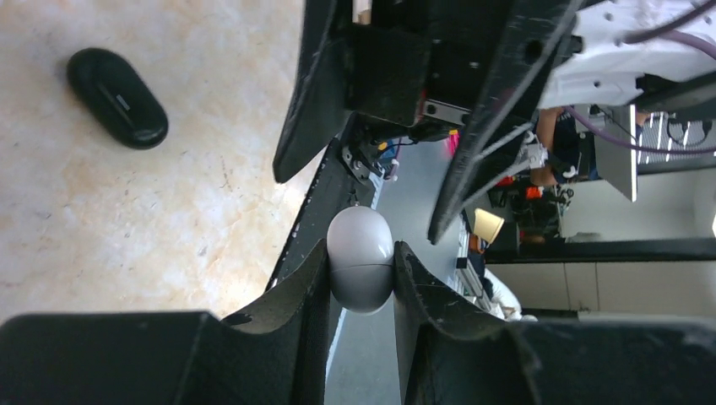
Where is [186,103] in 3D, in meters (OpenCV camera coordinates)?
(-0.142, -0.080, 0.290)

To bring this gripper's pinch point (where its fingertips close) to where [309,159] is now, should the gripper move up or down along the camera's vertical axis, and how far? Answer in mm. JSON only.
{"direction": "up", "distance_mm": 41}

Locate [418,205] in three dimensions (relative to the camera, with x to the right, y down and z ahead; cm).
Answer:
(10.3, 0.6, 69.2)

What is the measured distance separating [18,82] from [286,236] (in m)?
0.23

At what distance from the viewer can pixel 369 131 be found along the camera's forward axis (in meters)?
0.52

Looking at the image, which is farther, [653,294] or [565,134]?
[653,294]

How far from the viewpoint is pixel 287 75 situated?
1.325ft

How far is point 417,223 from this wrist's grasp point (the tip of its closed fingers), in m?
0.54

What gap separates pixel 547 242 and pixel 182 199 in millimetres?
4416

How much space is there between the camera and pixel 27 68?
20.5cm

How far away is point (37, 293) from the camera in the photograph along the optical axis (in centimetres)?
19.9

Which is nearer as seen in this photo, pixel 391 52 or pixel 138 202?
pixel 391 52

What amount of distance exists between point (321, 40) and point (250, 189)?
20.9 centimetres

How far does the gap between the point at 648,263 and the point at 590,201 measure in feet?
3.30

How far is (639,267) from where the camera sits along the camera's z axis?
3.57 metres

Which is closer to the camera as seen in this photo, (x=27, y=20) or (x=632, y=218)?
(x=27, y=20)

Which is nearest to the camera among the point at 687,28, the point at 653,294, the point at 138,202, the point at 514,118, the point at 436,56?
the point at 514,118

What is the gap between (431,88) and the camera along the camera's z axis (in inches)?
8.00

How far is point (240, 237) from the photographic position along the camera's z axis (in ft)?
1.07

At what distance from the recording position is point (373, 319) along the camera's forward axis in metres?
0.51

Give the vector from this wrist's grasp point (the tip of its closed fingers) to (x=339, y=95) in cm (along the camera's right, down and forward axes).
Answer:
(-1.3, -7.5, 4.2)

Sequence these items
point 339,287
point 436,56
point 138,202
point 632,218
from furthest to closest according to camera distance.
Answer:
point 632,218 → point 138,202 → point 436,56 → point 339,287

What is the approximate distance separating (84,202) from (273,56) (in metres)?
0.24

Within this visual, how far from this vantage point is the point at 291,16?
1.377ft

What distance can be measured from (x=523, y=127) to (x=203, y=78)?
261mm

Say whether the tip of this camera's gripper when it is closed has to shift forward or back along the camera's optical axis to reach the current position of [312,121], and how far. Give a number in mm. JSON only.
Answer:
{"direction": "forward", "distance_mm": 26}

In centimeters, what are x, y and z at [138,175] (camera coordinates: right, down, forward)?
(-15.7, -1.9, 25.3)
